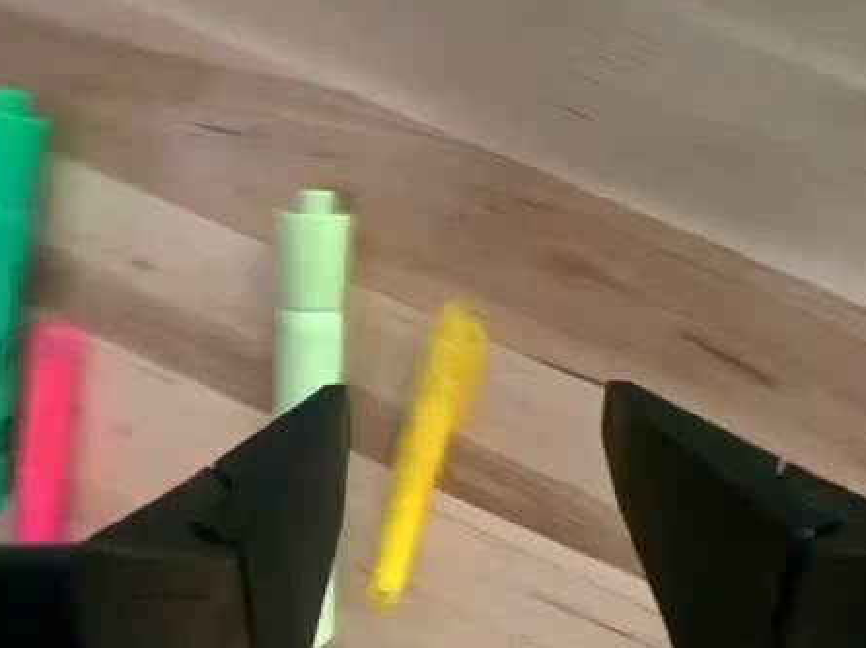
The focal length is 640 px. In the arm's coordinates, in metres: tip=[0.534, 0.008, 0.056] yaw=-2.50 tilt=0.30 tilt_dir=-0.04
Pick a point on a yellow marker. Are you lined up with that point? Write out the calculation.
Yellow marker: pixel (458, 339)
Going straight down, the gripper lands at: (517, 339)
Offset right in the image: about -0.014 m
Offset up in the image: about 0.000 m
Image right, in the arm's axes = (cos(yaw), sin(yaw)) = (cos(-2.50), sin(-2.50)) = (-0.801, -0.598)
Image up, in the arm's axes = (-sin(yaw), cos(yaw)) = (0.598, -0.801)
Move = offset right * image right + offset up * image up = -0.014 * (-0.801, -0.598) + 0.000 * (0.598, -0.801) = (0.011, 0.008) m
New position = tip + move = (0.534, 0.008) + (0.011, 0.008) = (0.545, 0.016) m
Length of the move = sqrt(0.011^2 + 0.008^2) = 0.014 m
Lined up (within 0.02 m)? 0.014 < 0.02, so yes
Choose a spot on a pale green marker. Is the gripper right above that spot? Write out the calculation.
Pale green marker: pixel (316, 228)
Going straight down, the gripper lands at: (517, 339)
Offset right in the image: about -0.046 m
Offset up in the image: about 0.028 m
Image right, in the arm's axes = (cos(yaw), sin(yaw)) = (cos(-2.50), sin(-2.50)) = (-0.801, -0.598)
Image up, in the arm's axes = (-sin(yaw), cos(yaw)) = (0.598, -0.801)
Move = offset right * image right + offset up * image up = -0.046 * (-0.801, -0.598) + 0.028 * (0.598, -0.801) = (0.054, 0.005) m
New position = tip + move = (0.534, 0.008) + (0.054, 0.005) = (0.588, 0.013) m
Length of the move = sqrt(0.054^2 + 0.005^2) = 0.054 m
Lined up (within 0.02 m)? 0.054 >= 0.02, so no
